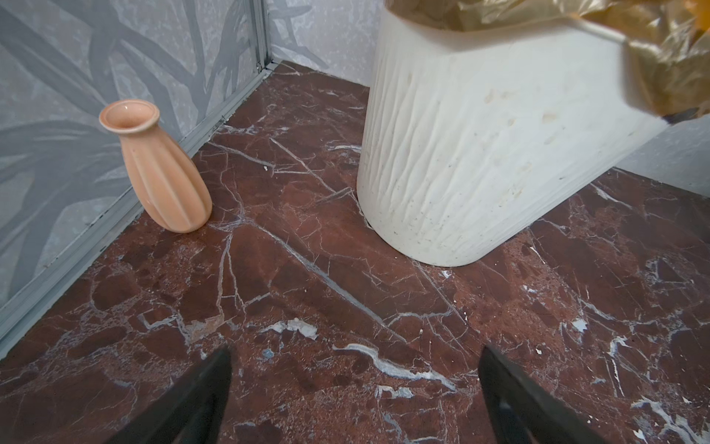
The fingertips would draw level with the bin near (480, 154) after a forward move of 12 cm.
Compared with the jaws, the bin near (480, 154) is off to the right.
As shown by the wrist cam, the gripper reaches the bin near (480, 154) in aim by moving up.
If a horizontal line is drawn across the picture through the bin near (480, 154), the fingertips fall below it.
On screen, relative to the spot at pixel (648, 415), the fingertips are higher.
